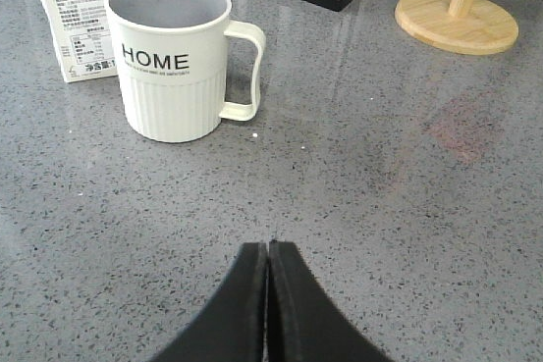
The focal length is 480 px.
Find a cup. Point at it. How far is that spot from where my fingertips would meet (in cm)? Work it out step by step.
Where the fingertips would meet: pixel (278, 293), depth ≈ 11.7 cm
Cup: pixel (169, 47), depth ≈ 30.4 cm
Forward = object depth - fingertip depth = 30.4 - 11.7 = 18.7 cm
Right of the fingertips ≈ -6.3 cm
Down from the fingertips ≈ -10.3 cm
Distance = √(forward² + right² + down²) = √(18.7² + (-6.3)² + (-10.3)²) = 22.3 cm
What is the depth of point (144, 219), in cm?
30.9
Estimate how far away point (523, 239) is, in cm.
32.5
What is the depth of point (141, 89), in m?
0.331
